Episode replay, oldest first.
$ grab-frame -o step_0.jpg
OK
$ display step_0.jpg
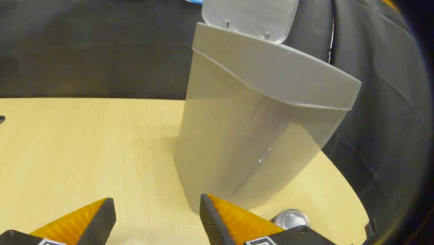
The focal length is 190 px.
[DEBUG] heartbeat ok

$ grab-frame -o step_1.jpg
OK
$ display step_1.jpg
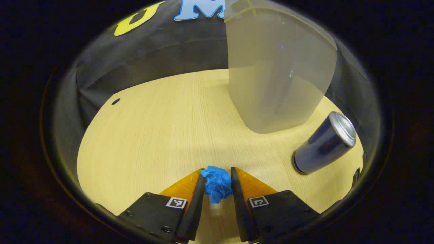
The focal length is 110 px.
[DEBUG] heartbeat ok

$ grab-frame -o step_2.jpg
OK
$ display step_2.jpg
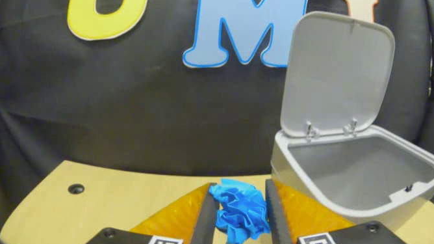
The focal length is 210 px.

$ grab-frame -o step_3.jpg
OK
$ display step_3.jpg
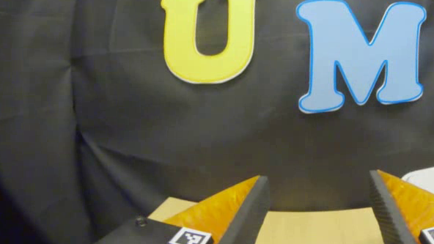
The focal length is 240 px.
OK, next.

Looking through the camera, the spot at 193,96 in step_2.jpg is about 57.2cm away.
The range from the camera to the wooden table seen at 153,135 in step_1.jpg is 20.2cm.
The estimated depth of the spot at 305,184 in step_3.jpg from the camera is 63.6cm.
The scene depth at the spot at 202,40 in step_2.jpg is 50.6cm.
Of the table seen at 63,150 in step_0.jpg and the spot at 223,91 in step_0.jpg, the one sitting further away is the table seen at 63,150 in step_0.jpg.
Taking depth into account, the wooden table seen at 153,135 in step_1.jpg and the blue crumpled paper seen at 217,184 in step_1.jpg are 17.1cm apart.
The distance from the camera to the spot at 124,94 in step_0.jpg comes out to 56.0cm.
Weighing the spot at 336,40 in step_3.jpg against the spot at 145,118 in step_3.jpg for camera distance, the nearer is the spot at 336,40 in step_3.jpg.
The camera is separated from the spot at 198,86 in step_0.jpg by 26.1cm.
